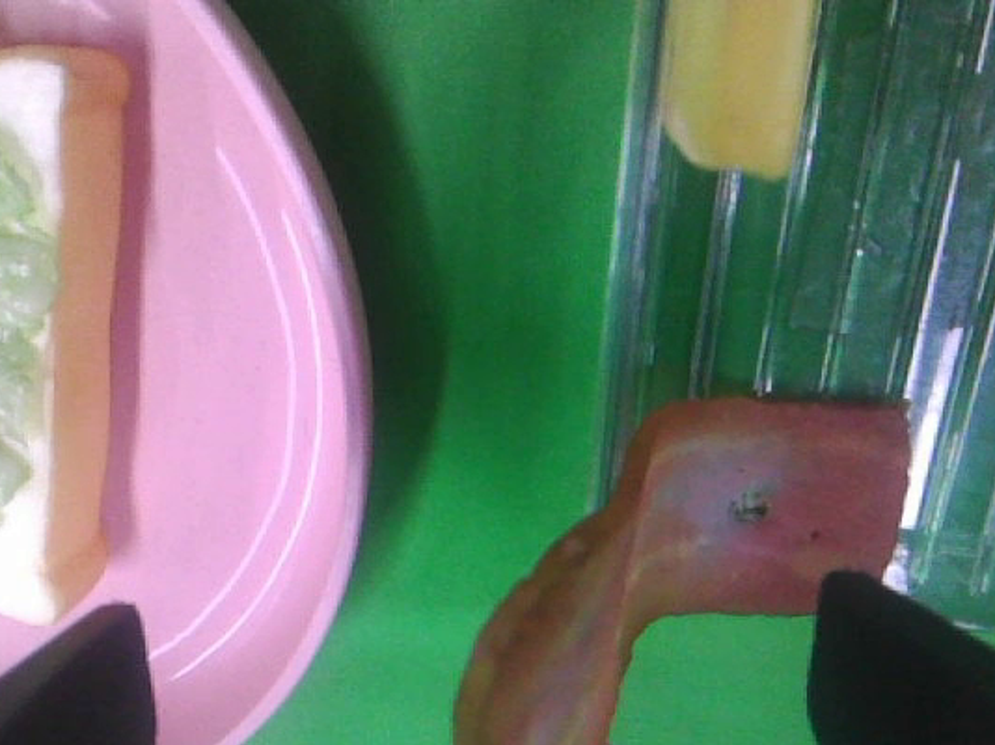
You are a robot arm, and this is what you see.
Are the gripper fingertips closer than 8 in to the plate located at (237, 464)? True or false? True.
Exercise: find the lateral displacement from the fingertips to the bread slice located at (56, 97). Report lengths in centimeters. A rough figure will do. Just about 6 cm left.
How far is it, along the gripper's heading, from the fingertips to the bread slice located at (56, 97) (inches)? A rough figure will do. Approximately 2 in.
